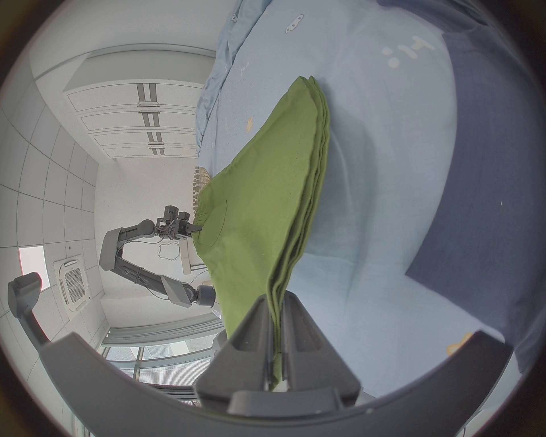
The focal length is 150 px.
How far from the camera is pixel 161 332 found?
2166 mm

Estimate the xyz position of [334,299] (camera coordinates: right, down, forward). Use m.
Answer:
(0.068, 0.087, 0.140)

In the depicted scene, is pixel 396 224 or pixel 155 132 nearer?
pixel 396 224

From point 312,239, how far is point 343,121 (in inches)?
5.11

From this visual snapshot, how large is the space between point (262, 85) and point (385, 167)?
0.974ft

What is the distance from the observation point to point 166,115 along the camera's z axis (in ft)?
3.904

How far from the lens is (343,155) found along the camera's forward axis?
12.5 centimetres

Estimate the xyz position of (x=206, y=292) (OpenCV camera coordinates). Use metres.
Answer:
(-0.249, 0.277, 0.494)

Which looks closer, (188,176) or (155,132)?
(155,132)

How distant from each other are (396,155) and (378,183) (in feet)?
0.087

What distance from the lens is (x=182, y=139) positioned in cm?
173.1

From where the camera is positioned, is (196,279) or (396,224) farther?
(196,279)

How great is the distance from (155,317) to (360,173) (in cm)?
418.6

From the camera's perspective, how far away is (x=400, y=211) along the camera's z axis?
0.087m

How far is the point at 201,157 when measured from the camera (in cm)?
102.6

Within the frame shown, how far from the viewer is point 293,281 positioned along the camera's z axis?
0.198 meters

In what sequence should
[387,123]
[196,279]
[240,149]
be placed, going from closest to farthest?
[387,123]
[240,149]
[196,279]

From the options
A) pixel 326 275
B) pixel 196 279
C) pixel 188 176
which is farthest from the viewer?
pixel 196 279

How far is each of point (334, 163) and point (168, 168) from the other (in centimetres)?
303.6

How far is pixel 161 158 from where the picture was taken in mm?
2082

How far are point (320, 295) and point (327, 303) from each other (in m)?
0.012

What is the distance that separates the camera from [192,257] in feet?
10.400

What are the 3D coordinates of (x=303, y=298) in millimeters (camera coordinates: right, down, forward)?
(42, 107, 182)
